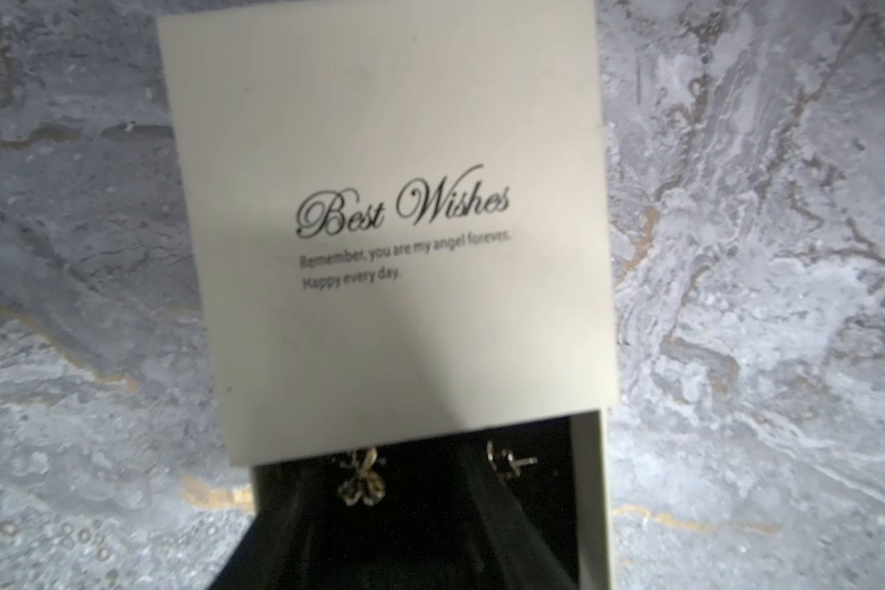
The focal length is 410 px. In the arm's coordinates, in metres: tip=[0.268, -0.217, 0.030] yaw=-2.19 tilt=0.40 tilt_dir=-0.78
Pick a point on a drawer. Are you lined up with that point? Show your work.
Drawer: at (590, 498)
Where the gripper would land: (386, 424)
Error right in the picture ≈ 0.055 m
Error up in the picture ≈ -0.016 m
Picture right, in the arm's axes = (cos(yaw), sin(yaw)) = (cos(-2.19), sin(-2.19)) = (-0.580, -0.814)
Picture up, in the arm's axes = (-sin(yaw), cos(yaw)) = (0.814, -0.580)
Move = error right × picture right + error up × picture up = 0.055 × (-0.580, -0.814) + (-0.016) × (0.814, -0.580) = (-0.045, -0.035) m
New position = tip + move = (0.268, -0.217) + (-0.045, -0.035) = (0.223, -0.252) m
Length of the move = √((-0.045)² + (-0.035)²) = 0.057 m
Lined up (within 0.02 m)? 0.057 ≥ 0.02, so no
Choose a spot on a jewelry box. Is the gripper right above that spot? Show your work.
Jewelry box: at (385, 152)
Where the gripper would land: (386, 424)
Error right in the picture ≈ -0.001 m
Error up in the picture ≈ 0.067 m
Picture right, in the arm's axes = (cos(yaw), sin(yaw)) = (cos(-2.19), sin(-2.19)) = (-0.580, -0.814)
Picture up, in the arm's axes = (-sin(yaw), cos(yaw)) = (0.814, -0.580)
Move = error right × picture right + error up × picture up = -0.001 × (-0.580, -0.814) + 0.067 × (0.814, -0.580) = (0.055, -0.038) m
New position = tip + move = (0.268, -0.217) + (0.055, -0.038) = (0.323, -0.255) m
Length of the move = √(0.055² + (-0.038)²) = 0.067 m
Lined up (within 0.02 m)? 0.067 ≥ 0.02, so no
